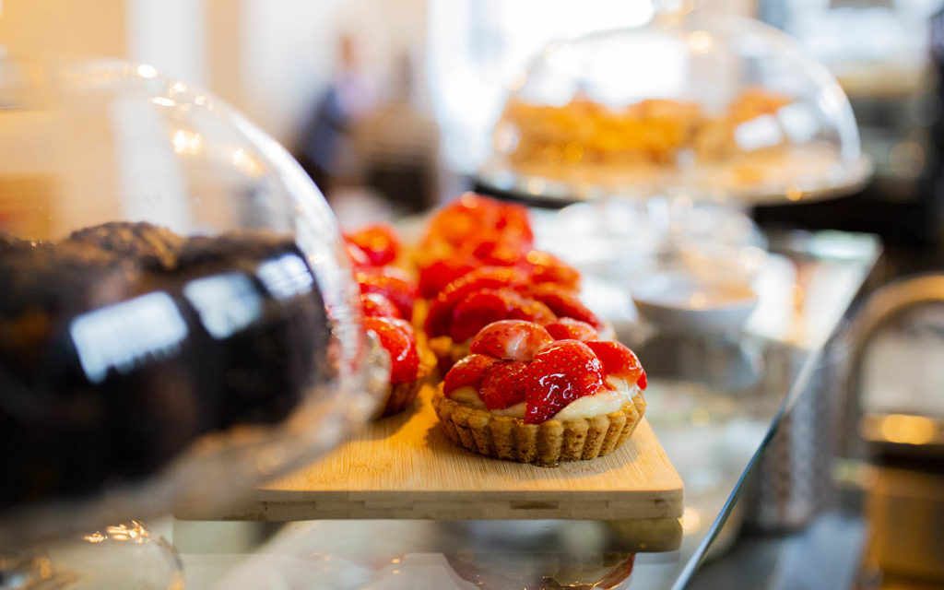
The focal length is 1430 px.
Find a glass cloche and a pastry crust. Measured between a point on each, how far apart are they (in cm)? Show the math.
Glass cloche: pixel (678, 117), depth ~ 108.7 cm
Pastry crust: pixel (536, 434), depth ~ 58.2 cm
Difference across the image ~ 23.2 cm
Depth difference = 108.7 - 58.2 = 50.5 cm
Straight-line distance = sqrt(difference across the image**2 + depth difference**2) = sqrt(23.2**2 + 50.5**2) = 55.6 cm
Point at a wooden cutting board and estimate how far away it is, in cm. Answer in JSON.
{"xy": [462, 481], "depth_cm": 57.3}
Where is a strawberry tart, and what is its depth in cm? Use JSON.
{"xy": [542, 394], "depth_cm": 58.1}
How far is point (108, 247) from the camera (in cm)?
48.3
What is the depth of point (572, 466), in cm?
58.9
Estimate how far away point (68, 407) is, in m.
0.44
